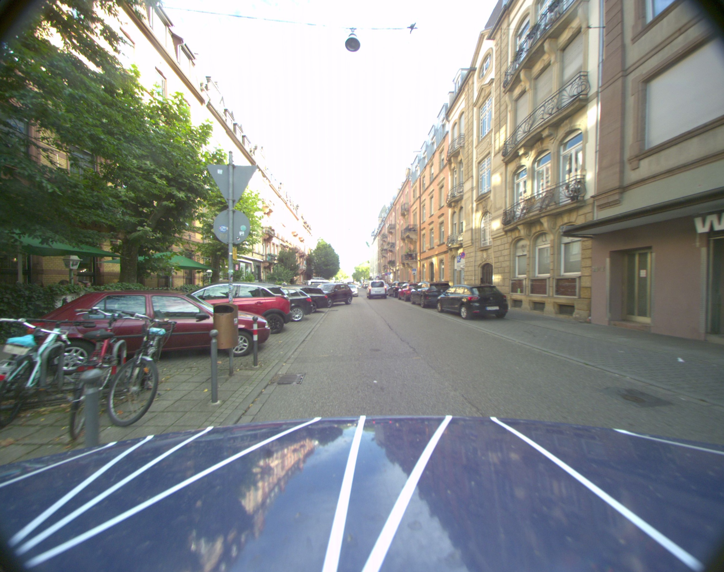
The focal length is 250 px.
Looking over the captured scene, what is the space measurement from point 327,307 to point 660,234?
41.3 feet

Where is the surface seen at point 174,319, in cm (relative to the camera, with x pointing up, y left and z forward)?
(-72, 435, 586)

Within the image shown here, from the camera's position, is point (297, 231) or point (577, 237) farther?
point (297, 231)

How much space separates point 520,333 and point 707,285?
396 cm

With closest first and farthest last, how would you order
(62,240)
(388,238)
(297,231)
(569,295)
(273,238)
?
(62,240), (569,295), (273,238), (297,231), (388,238)

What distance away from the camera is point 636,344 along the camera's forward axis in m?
6.31

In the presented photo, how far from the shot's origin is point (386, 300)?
2377 centimetres

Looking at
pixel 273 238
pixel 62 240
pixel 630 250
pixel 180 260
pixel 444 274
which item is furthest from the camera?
pixel 273 238

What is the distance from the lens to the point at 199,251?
1680cm

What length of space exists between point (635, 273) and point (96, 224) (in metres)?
14.1

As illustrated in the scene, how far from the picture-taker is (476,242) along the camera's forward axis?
16.9 meters

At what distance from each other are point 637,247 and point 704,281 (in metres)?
1.75

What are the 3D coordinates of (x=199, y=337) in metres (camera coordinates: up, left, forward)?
(-0.95, 3.17, 4.94)

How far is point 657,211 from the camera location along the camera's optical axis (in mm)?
5711

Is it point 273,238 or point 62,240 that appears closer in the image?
point 62,240

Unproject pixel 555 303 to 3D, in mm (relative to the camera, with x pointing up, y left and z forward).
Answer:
(-599, -7722, 10203)

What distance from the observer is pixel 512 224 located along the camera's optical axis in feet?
40.4

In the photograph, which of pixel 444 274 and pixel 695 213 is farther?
pixel 444 274

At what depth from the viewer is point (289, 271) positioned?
114ft

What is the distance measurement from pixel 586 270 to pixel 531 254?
2.97 m

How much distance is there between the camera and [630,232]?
291 inches

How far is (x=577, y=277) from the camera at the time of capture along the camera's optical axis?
31.8 ft

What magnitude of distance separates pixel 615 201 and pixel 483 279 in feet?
29.7
